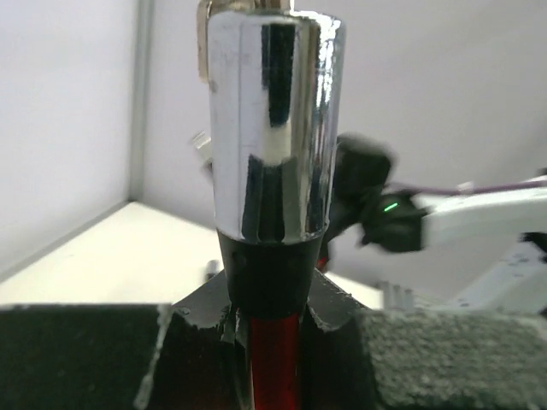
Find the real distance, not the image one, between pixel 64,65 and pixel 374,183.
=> Roughly 58 centimeters
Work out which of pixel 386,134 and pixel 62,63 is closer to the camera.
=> Pixel 62,63
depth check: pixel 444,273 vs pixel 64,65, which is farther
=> Pixel 444,273
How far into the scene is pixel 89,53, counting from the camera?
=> Roughly 64 centimeters
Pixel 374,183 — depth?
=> Roughly 39 centimeters
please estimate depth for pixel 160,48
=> Roughly 79 centimeters
